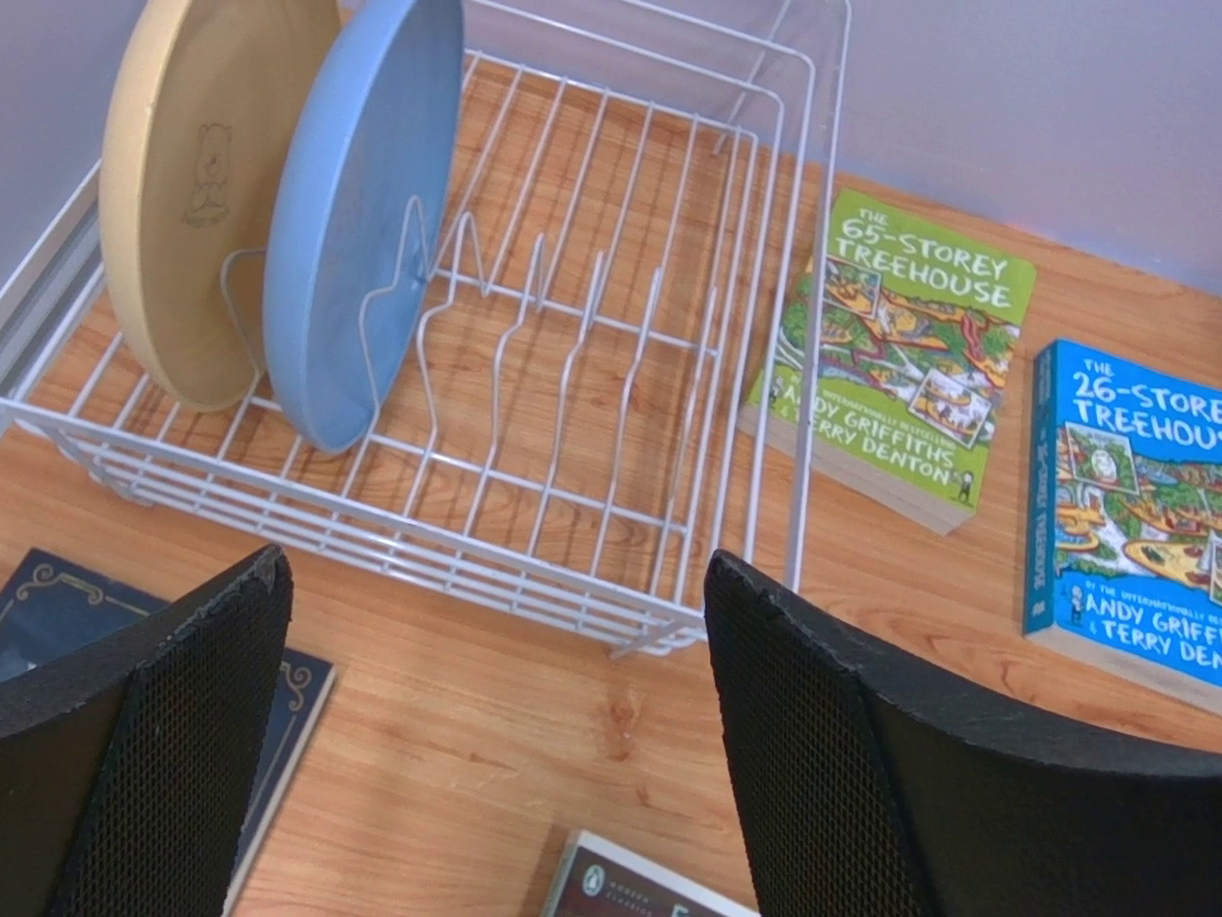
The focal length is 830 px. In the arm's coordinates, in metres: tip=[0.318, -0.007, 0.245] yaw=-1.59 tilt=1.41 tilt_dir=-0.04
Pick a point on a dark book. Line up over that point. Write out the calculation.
Dark book: at (37, 622)
Going straight down, the gripper lands at: (419, 788)
Error right in the picture ≈ -0.164 m
Error up in the picture ≈ 0.056 m
Picture right, in the arm's axes = (cos(yaw), sin(yaw)) = (cos(-1.59), sin(-1.59)) = (-0.019, -1.000)
Picture up, in the arm's axes = (-sin(yaw), cos(yaw)) = (1.000, -0.019)
Move = error right * picture right + error up * picture up = -0.164 * (-0.019, -1.000) + 0.056 * (1.000, -0.019) = (0.059, 0.163) m
Goal = tip + move = (0.318, -0.007) + (0.059, 0.163) = (0.377, 0.156) m
Length of the move = sqrt(0.059^2 + 0.163^2) = 0.173 m
Lined up before moving (within 0.02 m)? 0.173 >= 0.02, so no
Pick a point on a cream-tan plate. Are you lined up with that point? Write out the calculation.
Cream-tan plate: at (191, 172)
Going straight down, the gripper lands at: (419, 788)
Error right in the picture ≈ -0.113 m
Error up in the picture ≈ 0.214 m
Picture right, in the arm's axes = (cos(yaw), sin(yaw)) = (cos(-1.59), sin(-1.59)) = (-0.019, -1.000)
Picture up, in the arm's axes = (-sin(yaw), cos(yaw)) = (1.000, -0.019)
Move = error right * picture right + error up * picture up = -0.113 * (-0.019, -1.000) + 0.214 * (1.000, -0.019) = (0.216, 0.109) m
Goal = tip + move = (0.318, -0.007) + (0.216, 0.109) = (0.534, 0.102) m
Length of the move = sqrt(0.216^2 + 0.109^2) = 0.242 m
Lined up (within 0.02 m)? 0.242 >= 0.02, so no
